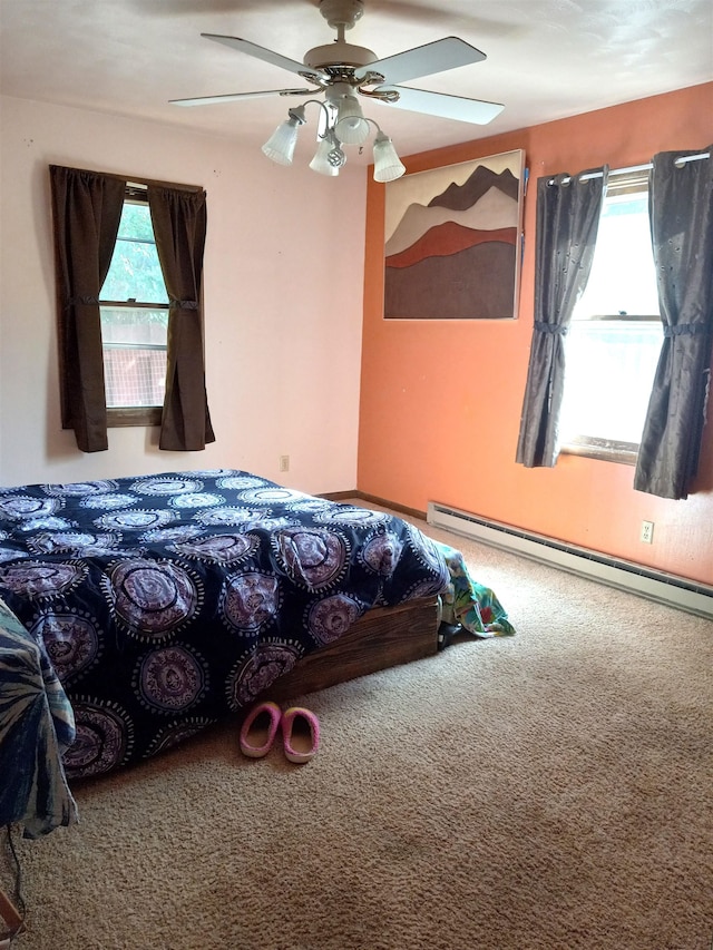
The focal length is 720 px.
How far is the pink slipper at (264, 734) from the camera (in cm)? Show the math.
Edges: (269, 701), (249, 759)
Physical size across the line of sight ≈ 18.9 cm
Size in the image = √((269 - 249)² + (759 - 701)²) = 61 px
Depth = focal length · physical size / size in the image = 720 · 18.9 / 61 = 223.1 cm
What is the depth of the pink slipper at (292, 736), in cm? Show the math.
Edges: (300, 707), (300, 765)
Physical size across the line of sight ≈ 18.1 cm
Size in the image = 765 - 707 = 58 px
Depth = focal length · physical size / size in the image = 720 · 18.1 / 58 = 224.7 cm
